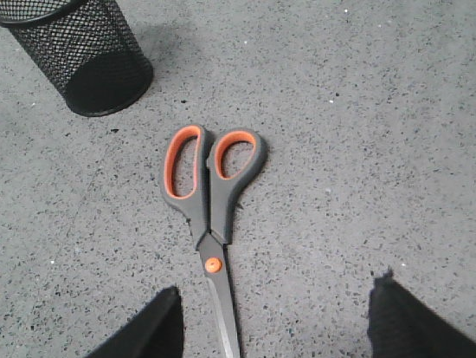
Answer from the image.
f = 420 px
Give me the fingertip distance to the scissors.
(A) 33.0 cm (B) 18.2 cm
=> B
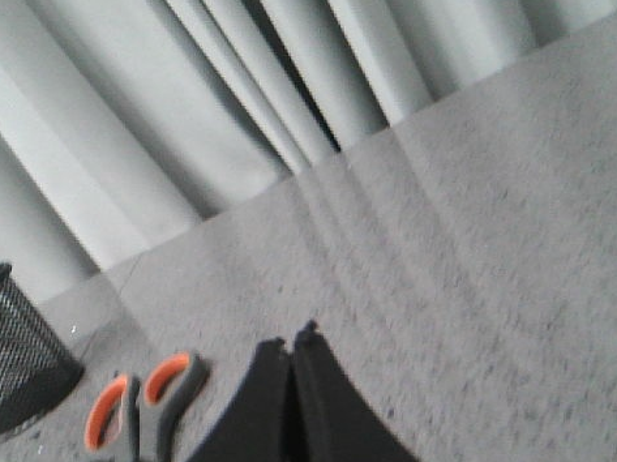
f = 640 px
Give me the fingertip distance to the scissors.
(A) 26.3 cm (B) 102.8 cm (C) 65.3 cm (D) 41.5 cm
=> A
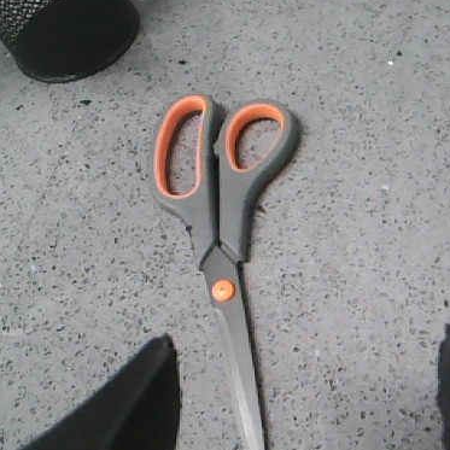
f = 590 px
Give me the fingertip distance to the scissors.
(A) 35.0 cm (B) 18.0 cm (C) 131.5 cm (D) 67.8 cm
=> B
